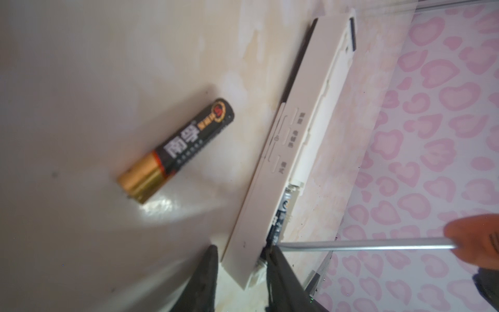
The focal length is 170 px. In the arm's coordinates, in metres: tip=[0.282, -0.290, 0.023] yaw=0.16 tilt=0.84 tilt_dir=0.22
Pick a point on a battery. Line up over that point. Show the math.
Battery: pixel (158, 166)
Going straight down, the gripper lands at: (223, 241)
Offset right in the image ≈ -0.031 m
Offset up in the image ≈ 0.061 m
Image right, in the arm's axes = (cos(yaw), sin(yaw)) = (cos(0.16), sin(0.16)) = (0.987, 0.159)
Image up, in the arm's axes = (-sin(yaw), cos(yaw)) = (-0.159, 0.987)
Move = offset right × image right + offset up × image up = -0.031 × (0.987, 0.159) + 0.061 × (-0.159, 0.987) = (-0.040, 0.055) m
New position = tip + move = (0.282, -0.290) + (-0.040, 0.055) = (0.242, -0.235) m
Distance to move = √((-0.040)² + 0.055²) = 0.068 m
Lined up already (within 0.02 m)? 0.068 ≥ 0.02, so no
